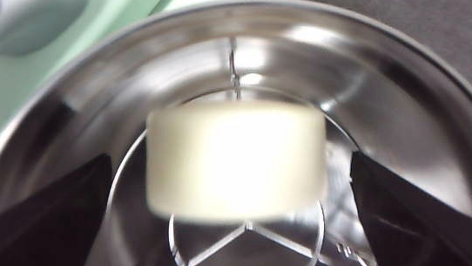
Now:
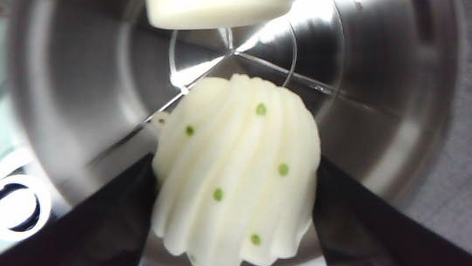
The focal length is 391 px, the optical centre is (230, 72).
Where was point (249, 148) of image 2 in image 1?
out of view
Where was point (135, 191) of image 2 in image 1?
on the gripper
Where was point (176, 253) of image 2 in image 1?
out of view
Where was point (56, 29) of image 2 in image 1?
hidden
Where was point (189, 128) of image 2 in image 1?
out of view
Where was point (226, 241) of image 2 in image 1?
out of view
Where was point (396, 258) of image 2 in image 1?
on the gripper
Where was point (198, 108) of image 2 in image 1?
out of view
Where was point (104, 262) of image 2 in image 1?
on the gripper
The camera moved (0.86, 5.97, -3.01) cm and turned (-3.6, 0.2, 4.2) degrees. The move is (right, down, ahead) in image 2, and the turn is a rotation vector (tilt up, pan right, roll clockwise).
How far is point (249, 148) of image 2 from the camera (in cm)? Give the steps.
Match in image 1: out of view, so can't triangulate
Depth by eye ≈ 10.1 cm
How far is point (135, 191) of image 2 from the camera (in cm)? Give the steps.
Match in image 1: it moves with the camera, so can't triangulate
Depth by eye ≈ 9.9 cm
